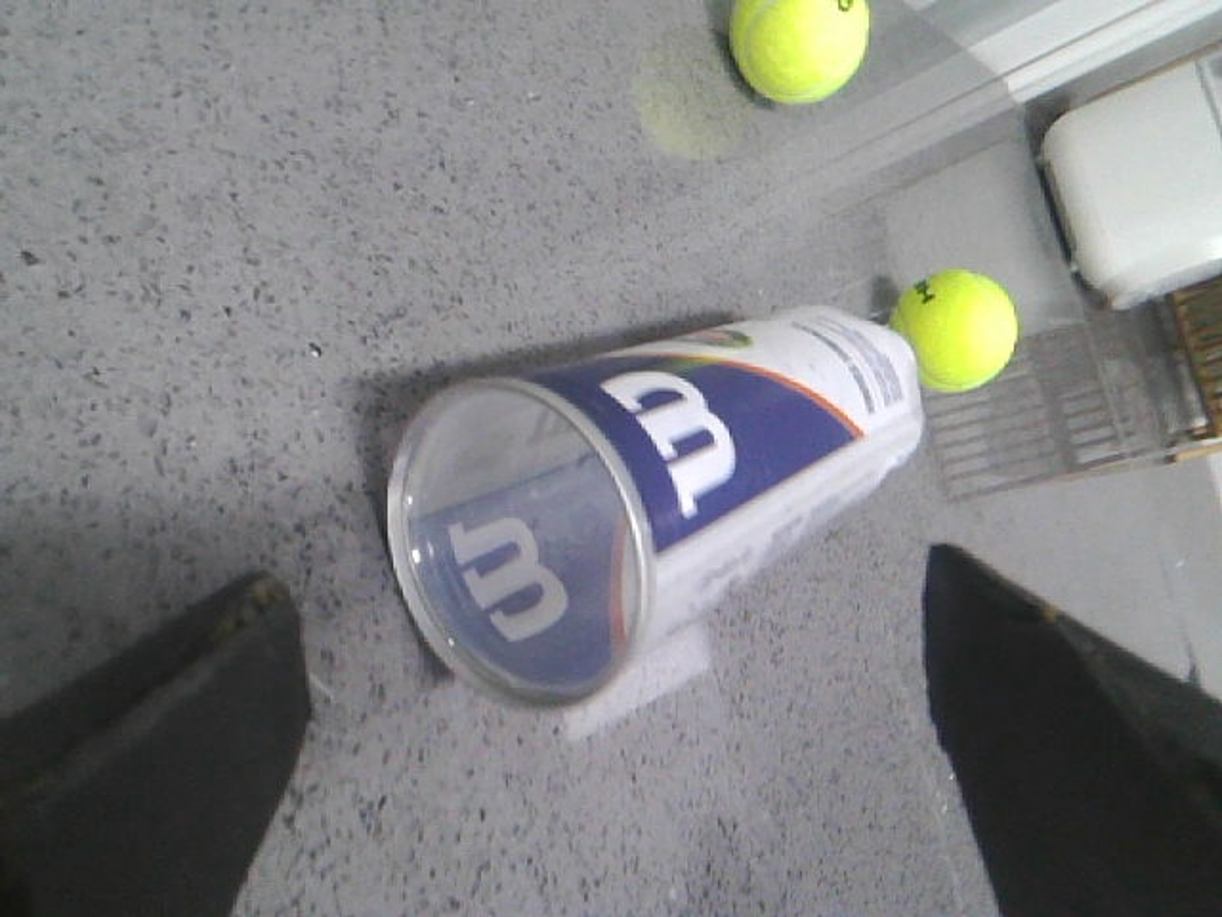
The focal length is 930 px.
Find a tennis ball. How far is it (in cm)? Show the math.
Pixel: (799, 48)
Opposite edges: (732, 51), (863, 51)
Apparent size = 863 - 732 = 131 px
Actual size ~ 6.2 cm
Depth = focal length * actual size / apparent size = 930 * 6.2 / 131 = 44.0 cm
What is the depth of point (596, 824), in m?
0.258
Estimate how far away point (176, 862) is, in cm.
7.8
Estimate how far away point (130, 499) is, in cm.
18.5
